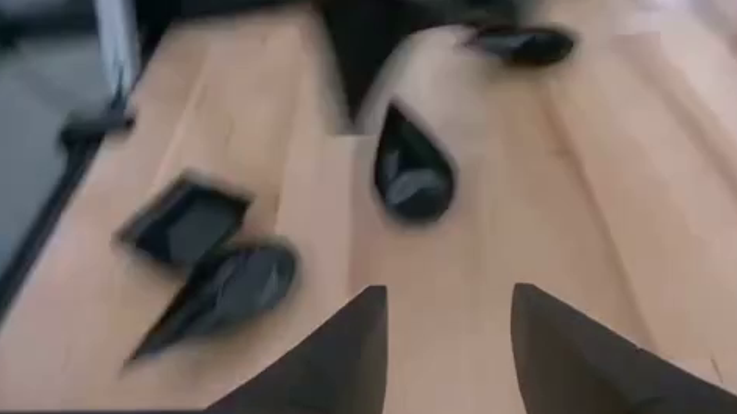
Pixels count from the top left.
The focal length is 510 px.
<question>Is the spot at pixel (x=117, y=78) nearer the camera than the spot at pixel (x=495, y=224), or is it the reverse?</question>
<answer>The spot at pixel (x=495, y=224).</answer>
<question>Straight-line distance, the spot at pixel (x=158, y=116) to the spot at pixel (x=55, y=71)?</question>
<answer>0.164 metres.</answer>
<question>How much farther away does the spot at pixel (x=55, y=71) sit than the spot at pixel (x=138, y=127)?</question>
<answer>0.092 metres.</answer>
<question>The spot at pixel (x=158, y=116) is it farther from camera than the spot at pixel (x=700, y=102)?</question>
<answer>Yes.</answer>
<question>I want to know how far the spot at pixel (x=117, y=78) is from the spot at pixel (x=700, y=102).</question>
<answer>0.453 metres.</answer>
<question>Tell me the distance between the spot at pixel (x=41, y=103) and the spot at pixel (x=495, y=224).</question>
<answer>0.409 metres.</answer>
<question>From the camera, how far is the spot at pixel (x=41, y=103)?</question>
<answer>0.460 metres.</answer>
